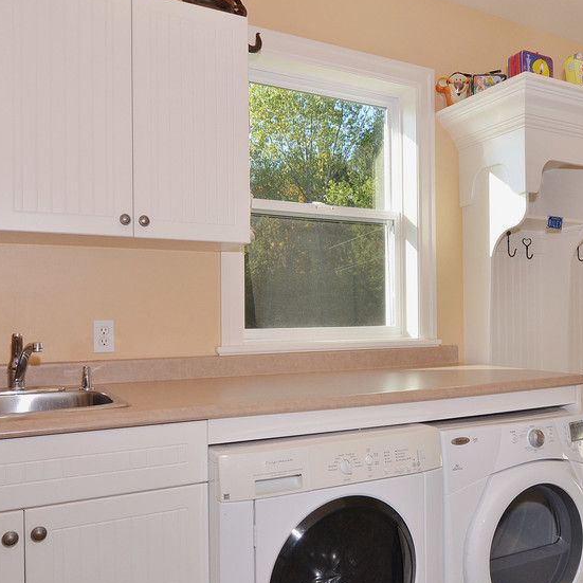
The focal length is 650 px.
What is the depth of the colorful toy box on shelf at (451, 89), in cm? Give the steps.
Endpoints: (434, 88), (471, 88)
Actual size ≈ 15.9 cm
Size in the image = 471 − 434 = 37 px
Distance = focal length × actual size / size in the image = 650 × 15.9 / 37 = 279.3 cm
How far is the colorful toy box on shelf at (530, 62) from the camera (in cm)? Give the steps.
Endpoints: (507, 63), (553, 64)
Actual size ≈ 18.7 cm
Size in the image = √((553 − 507)² + (64 − 63)²) = 46 px
Distance = focal length × actual size / size in the image = 650 × 18.7 / 46 = 264.2 cm
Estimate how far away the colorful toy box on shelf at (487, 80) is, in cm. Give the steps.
Endpoints: (470, 89), (505, 73)
Actual size ≈ 16.1 cm
Size in the image = √((505 − 470)² + (89 − 73)²) = 38 px
Distance = focal length × actual size / size in the image = 650 × 16.1 / 38 = 275.4 cm
